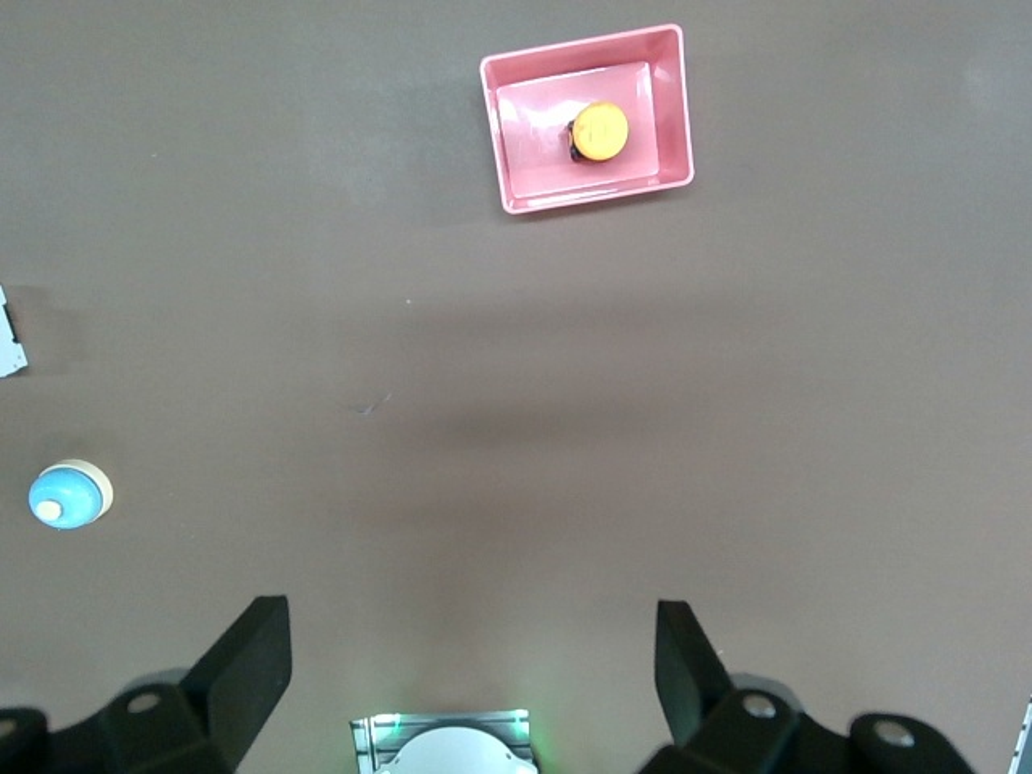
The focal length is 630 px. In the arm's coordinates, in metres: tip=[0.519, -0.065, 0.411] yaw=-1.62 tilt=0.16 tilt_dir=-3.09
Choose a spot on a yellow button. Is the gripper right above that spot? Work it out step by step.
Yellow button: at (600, 133)
Spot straight below the gripper: (495, 332)
Error right in the picture ≈ 0.079 m
Error up in the picture ≈ 0.158 m
Picture right, in the arm's axes = (cos(yaw), sin(yaw)) = (cos(-1.62), sin(-1.62)) = (-0.049, -0.999)
Picture up, in the arm's axes = (-sin(yaw), cos(yaw)) = (0.999, -0.049)
Move = error right * picture right + error up * picture up = 0.079 * (-0.049, -0.999) + 0.158 * (0.999, -0.049) = (0.154, -0.087) m
Target = tip + move = (0.519, -0.065) + (0.154, -0.087) = (0.673, -0.152) m
Distance to move = sqrt(0.154^2 + (-0.087)^2) = 0.177 m
Lined up (within 0.02 m)? 0.177 >= 0.02, so no
